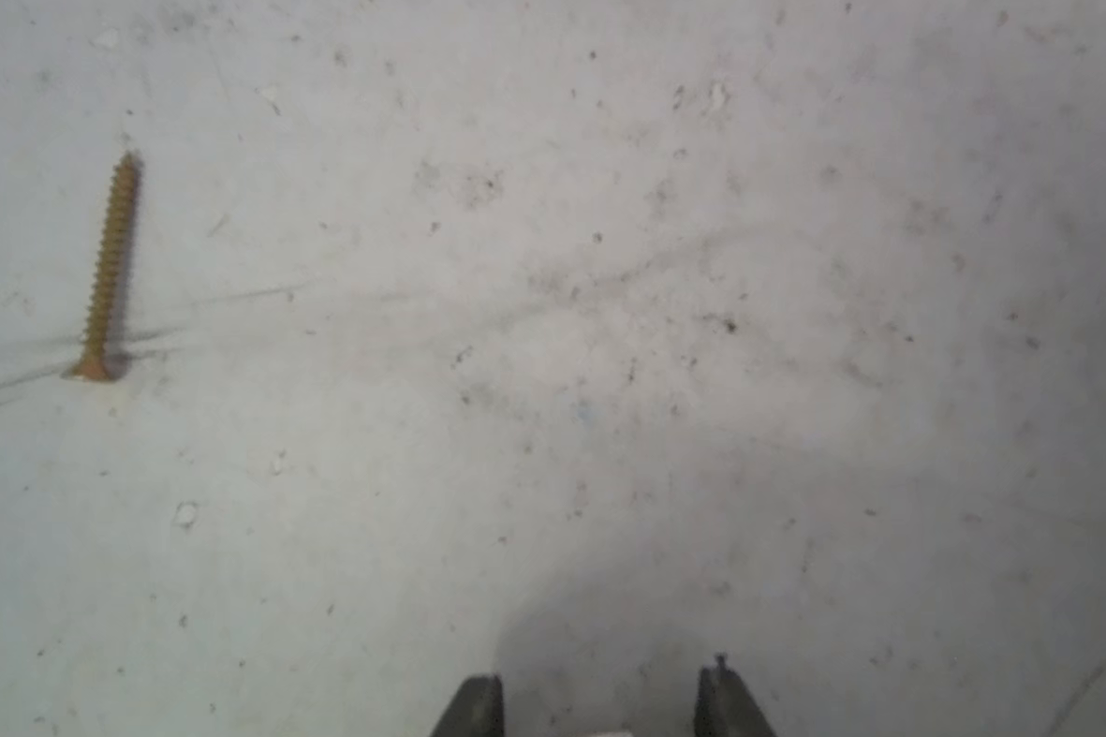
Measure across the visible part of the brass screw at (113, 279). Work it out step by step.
Physical size ≈ 3.7 cm
Opposite edges: (89, 380), (141, 167)
Apparent size = √((141 - 89)² + (380 - 167)²) = 219 px
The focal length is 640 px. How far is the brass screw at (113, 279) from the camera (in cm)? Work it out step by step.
Depth = focal length × physical size / apparent size = 640 × 3.7 / 219 = 10.8 cm
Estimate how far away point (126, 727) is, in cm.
10.4
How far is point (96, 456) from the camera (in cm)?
11.0
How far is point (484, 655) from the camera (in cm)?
10.1
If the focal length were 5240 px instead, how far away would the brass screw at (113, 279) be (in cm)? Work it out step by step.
Depth = focal length × physical size / apparent size = 5240 × 3.7 / 219 = 88.5 cm
